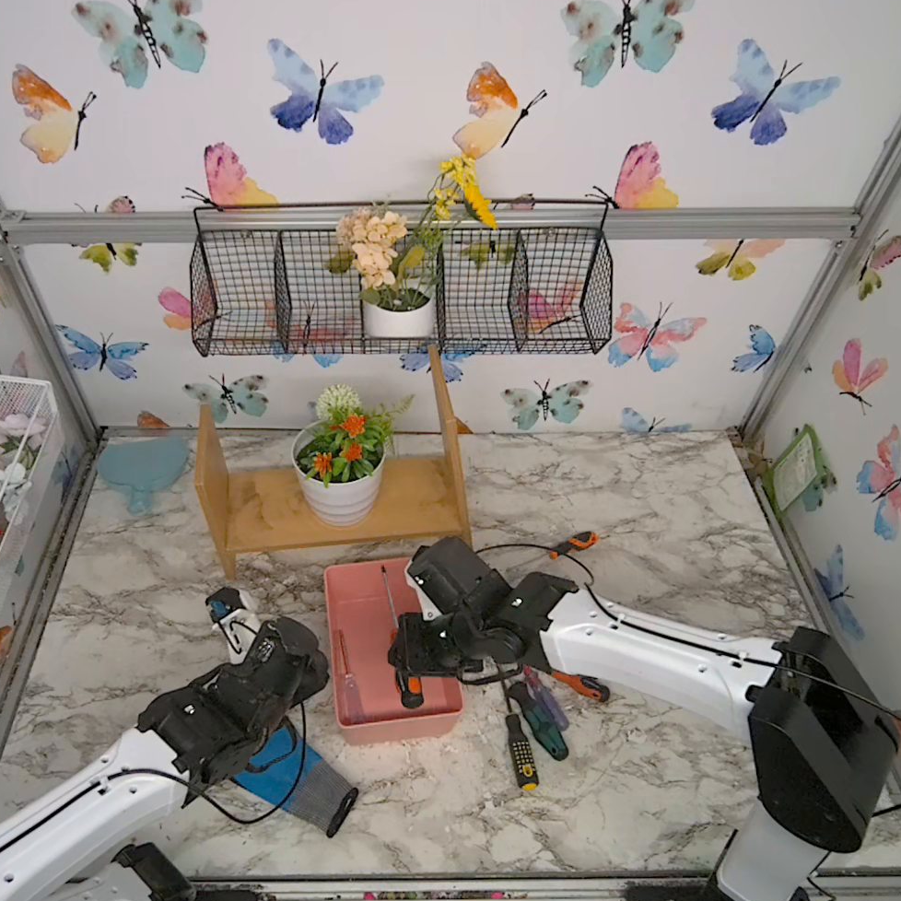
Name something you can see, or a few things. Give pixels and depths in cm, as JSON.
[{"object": "black yellow screwdriver", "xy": [526, 762], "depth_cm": 84.7}, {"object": "white handled screwdriver", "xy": [351, 707], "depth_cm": 90.6}, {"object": "green black screwdriver", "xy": [541, 727], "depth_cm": 87.0}, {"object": "artificial white flower stem", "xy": [12, 434], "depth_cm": 76.9}, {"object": "wooden desktop shelf", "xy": [421, 498], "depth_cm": 104.9}, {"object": "white pot orange flowers", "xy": [339, 457], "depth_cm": 90.1}]
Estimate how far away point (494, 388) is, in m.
1.192
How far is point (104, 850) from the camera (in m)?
0.507
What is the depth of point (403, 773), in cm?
86.5
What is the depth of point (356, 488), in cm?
92.3
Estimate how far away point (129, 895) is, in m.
0.620
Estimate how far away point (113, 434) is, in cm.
126.3
